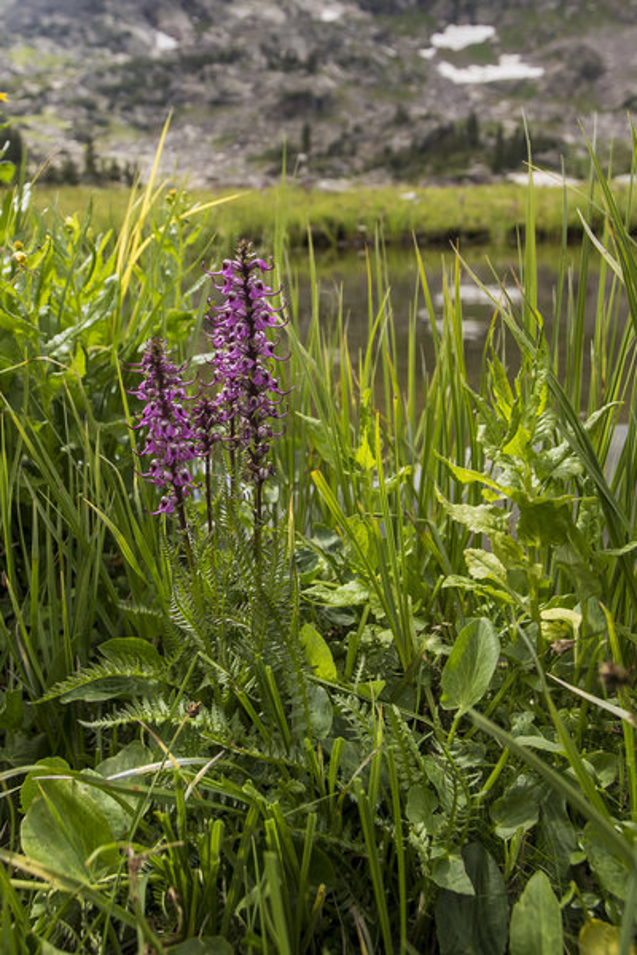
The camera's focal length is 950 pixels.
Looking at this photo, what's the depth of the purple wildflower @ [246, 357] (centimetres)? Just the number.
56.8
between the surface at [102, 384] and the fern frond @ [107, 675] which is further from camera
surface at [102, 384]
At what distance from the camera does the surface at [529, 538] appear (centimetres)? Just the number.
56.2
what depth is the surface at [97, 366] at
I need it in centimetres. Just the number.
68.7
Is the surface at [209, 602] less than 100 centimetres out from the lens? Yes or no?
yes
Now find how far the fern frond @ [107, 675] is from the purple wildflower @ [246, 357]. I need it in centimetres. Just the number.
20.6
